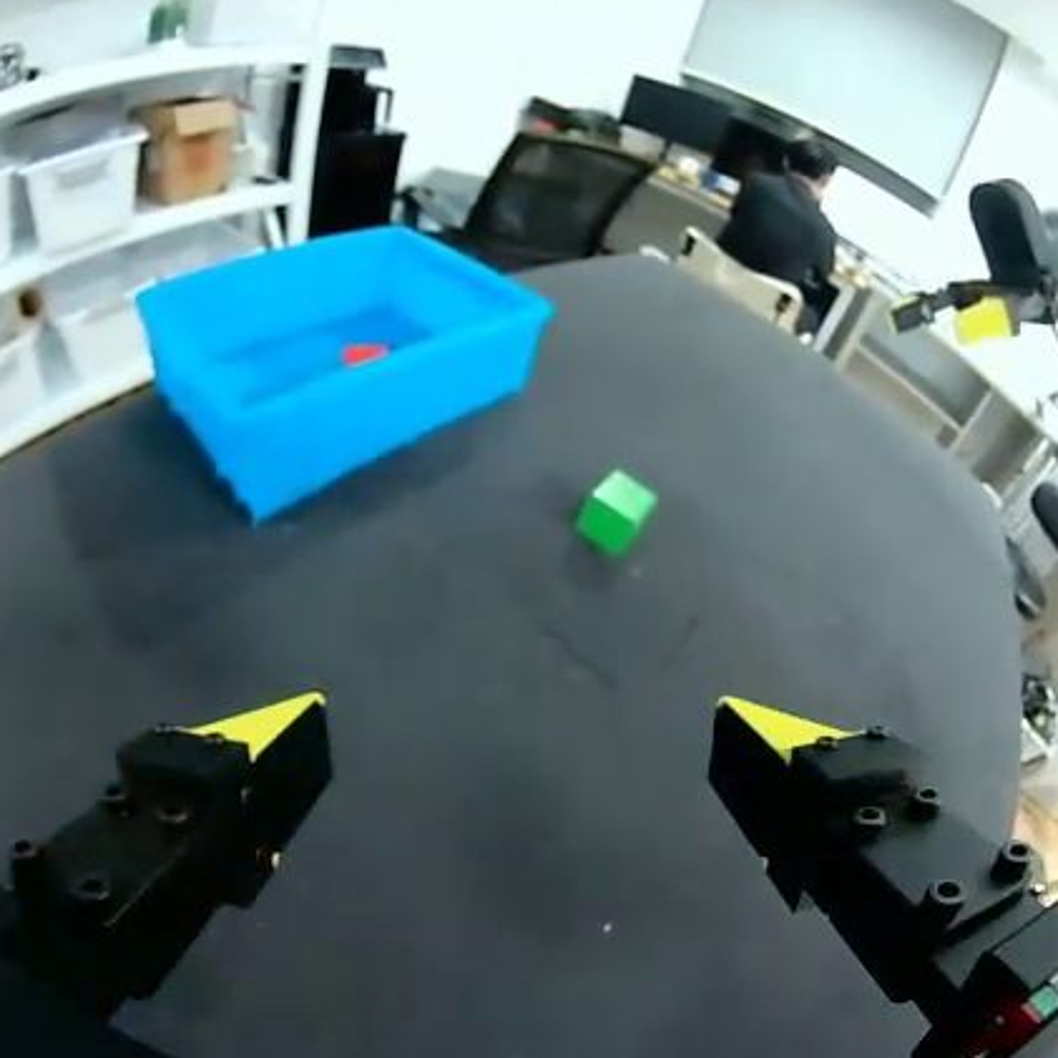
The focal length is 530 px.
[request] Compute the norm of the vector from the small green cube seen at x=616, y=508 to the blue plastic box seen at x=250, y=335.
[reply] 28.2 centimeters.
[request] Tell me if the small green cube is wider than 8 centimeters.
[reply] No.
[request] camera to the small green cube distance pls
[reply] 28.2 centimeters.
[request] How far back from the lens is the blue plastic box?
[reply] 33.4 centimeters.
